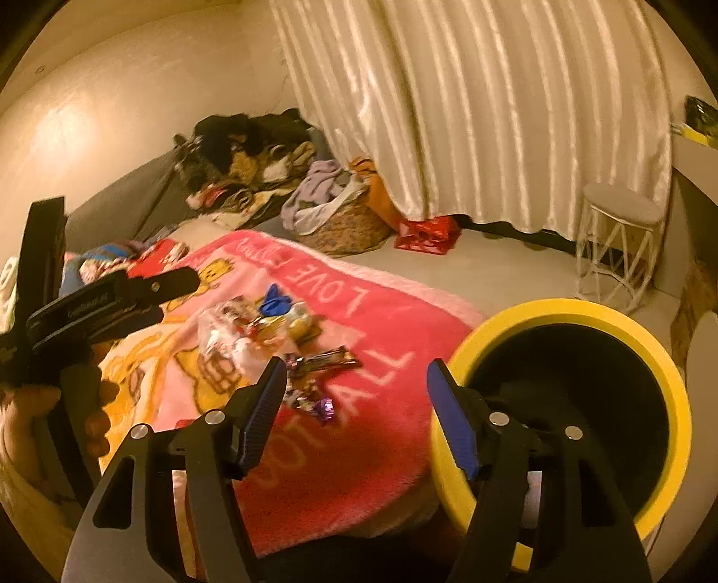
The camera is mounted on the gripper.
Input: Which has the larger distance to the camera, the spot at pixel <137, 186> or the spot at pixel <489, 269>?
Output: the spot at pixel <137, 186>
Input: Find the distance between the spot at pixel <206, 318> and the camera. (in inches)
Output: roughly 13.4 inches
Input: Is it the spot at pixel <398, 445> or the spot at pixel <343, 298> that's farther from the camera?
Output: the spot at pixel <343, 298>
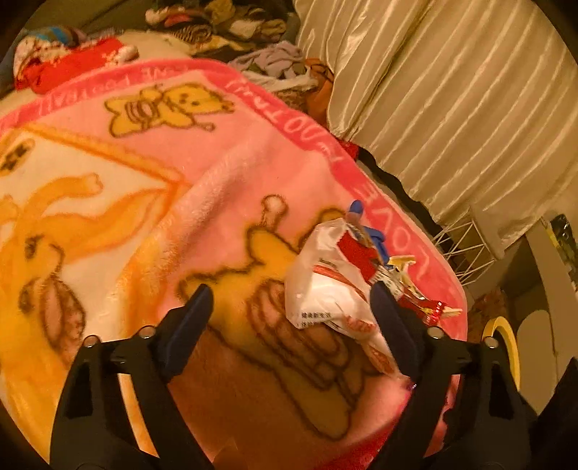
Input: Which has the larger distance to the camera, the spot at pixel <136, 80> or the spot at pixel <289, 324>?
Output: the spot at pixel <136, 80>
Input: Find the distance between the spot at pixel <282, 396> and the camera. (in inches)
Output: roughly 4.6 inches
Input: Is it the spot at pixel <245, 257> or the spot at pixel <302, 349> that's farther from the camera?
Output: the spot at pixel <245, 257>
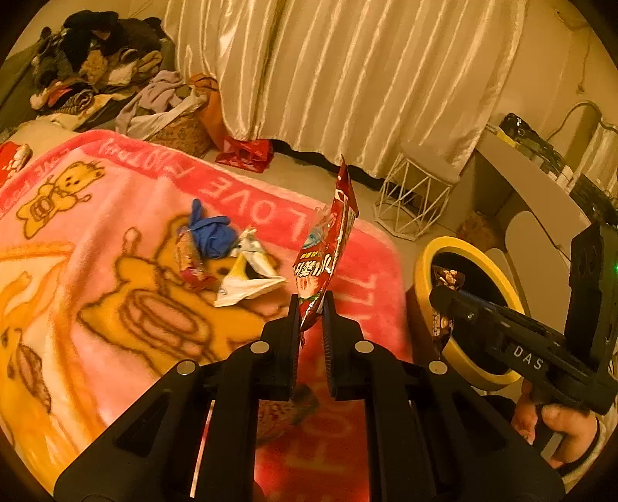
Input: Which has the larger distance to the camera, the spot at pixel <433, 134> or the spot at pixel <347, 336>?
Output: the spot at pixel <433, 134>
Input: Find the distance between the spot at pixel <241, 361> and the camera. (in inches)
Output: roughly 2.7 inches
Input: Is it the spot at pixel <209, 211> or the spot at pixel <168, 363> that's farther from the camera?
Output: the spot at pixel <209, 211>
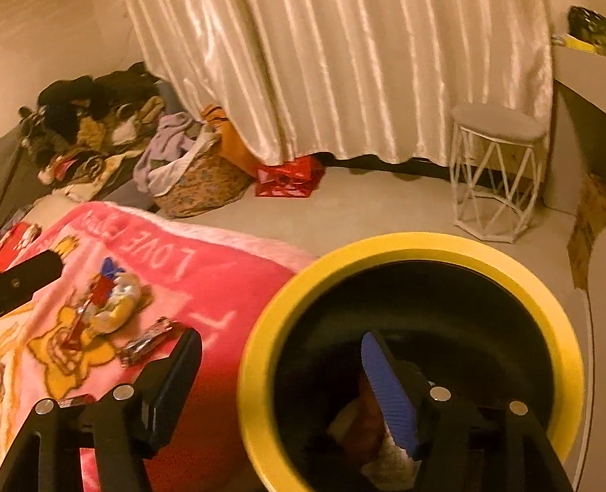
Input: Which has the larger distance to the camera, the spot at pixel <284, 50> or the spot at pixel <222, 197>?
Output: the spot at pixel <222, 197>
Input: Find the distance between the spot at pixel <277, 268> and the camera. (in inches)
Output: roughly 13.0 inches
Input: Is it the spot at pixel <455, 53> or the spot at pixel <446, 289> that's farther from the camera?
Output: the spot at pixel <455, 53>
